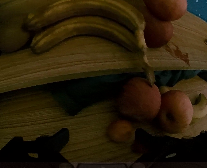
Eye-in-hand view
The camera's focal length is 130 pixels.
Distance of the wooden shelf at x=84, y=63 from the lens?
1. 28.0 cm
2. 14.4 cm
2
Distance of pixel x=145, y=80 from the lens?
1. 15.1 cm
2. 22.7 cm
1
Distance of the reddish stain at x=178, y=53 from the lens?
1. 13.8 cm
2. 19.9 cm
2
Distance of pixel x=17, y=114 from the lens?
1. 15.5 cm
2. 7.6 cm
1
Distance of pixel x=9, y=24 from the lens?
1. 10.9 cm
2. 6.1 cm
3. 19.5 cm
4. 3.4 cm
1
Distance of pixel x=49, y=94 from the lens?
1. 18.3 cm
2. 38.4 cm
1
